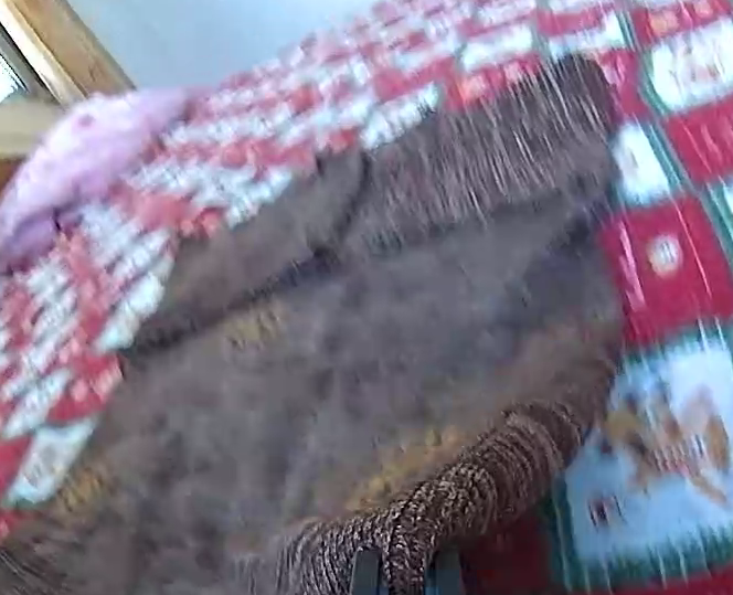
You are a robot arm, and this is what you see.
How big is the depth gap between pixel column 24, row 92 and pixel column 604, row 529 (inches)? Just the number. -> 70.6
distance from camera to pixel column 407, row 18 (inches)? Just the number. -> 45.8
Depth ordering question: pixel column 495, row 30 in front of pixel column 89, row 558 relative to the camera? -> no
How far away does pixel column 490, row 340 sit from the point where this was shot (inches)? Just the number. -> 12.2
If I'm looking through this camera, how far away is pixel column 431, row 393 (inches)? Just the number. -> 12.0
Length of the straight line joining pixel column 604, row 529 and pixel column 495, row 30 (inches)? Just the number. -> 27.6
